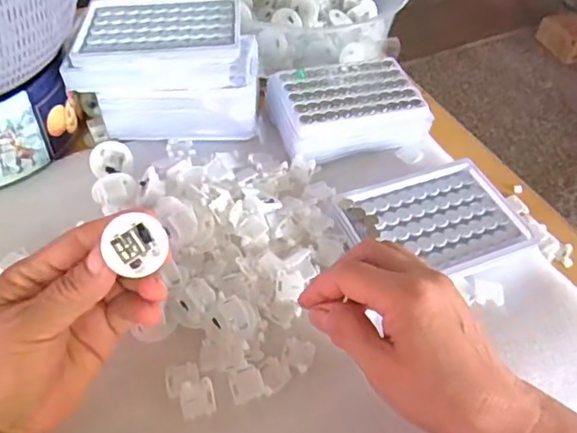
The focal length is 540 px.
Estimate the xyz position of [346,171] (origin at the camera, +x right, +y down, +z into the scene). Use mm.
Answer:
(52, -40, 483)

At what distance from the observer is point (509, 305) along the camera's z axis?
38.2 centimetres

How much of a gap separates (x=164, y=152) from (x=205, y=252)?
0.393ft

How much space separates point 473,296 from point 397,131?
16.6 cm

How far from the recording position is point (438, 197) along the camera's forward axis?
42.5cm

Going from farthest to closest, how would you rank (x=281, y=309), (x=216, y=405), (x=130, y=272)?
(x=281, y=309) > (x=216, y=405) > (x=130, y=272)

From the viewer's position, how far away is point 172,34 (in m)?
0.444

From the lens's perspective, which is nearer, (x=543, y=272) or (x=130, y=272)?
(x=130, y=272)

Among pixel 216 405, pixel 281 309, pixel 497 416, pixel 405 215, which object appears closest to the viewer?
pixel 497 416

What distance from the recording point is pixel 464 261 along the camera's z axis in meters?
0.389

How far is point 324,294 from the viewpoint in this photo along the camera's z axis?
30.6cm

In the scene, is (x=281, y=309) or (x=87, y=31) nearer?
(x=281, y=309)

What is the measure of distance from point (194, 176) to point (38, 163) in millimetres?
135

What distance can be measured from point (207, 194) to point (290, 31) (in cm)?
24.6

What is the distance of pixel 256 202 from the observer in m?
0.422

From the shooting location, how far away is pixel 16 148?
0.433 m

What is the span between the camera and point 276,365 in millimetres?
347

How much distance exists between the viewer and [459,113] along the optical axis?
65.84 inches

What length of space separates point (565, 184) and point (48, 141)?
1476 mm

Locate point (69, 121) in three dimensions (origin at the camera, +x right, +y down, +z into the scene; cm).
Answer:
(-19.0, -8.2, 47.8)

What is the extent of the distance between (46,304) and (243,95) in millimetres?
255

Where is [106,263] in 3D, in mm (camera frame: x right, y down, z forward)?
(-92, 24, 278)

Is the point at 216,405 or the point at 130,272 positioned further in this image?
the point at 216,405
